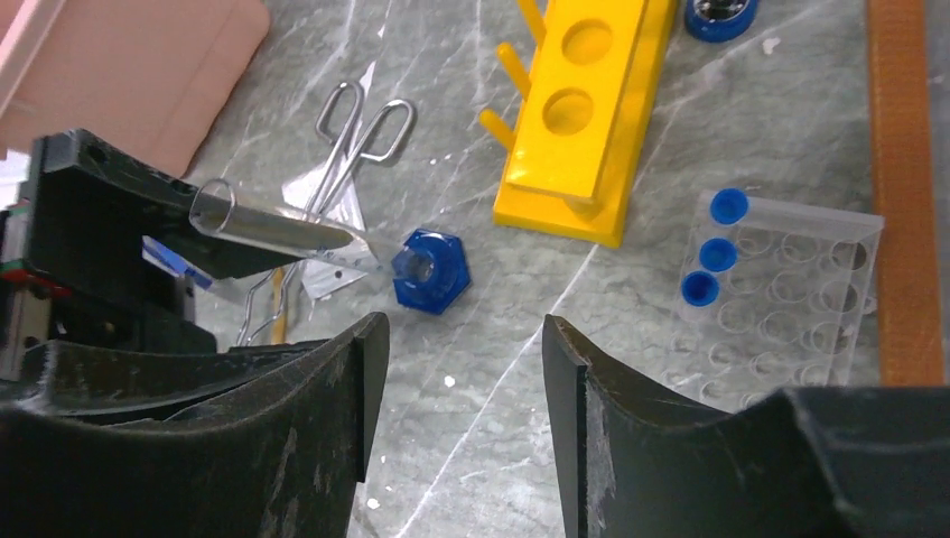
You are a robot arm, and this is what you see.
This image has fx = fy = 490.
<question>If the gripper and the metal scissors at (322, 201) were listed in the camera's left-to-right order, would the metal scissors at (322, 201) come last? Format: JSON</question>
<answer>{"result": "no"}</answer>
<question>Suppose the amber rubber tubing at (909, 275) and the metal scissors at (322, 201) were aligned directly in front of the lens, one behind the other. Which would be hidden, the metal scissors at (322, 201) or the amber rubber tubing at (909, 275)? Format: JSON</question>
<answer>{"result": "the metal scissors"}</answer>
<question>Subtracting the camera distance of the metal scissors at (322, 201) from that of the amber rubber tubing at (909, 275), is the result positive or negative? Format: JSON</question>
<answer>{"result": "negative"}</answer>
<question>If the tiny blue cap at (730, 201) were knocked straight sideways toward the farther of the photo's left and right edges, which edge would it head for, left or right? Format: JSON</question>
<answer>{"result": "left"}</answer>
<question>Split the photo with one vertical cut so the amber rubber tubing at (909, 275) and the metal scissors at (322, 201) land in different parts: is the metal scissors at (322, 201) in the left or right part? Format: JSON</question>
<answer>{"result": "left"}</answer>
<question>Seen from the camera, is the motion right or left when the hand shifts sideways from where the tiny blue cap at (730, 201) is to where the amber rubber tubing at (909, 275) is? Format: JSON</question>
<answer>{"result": "right"}</answer>
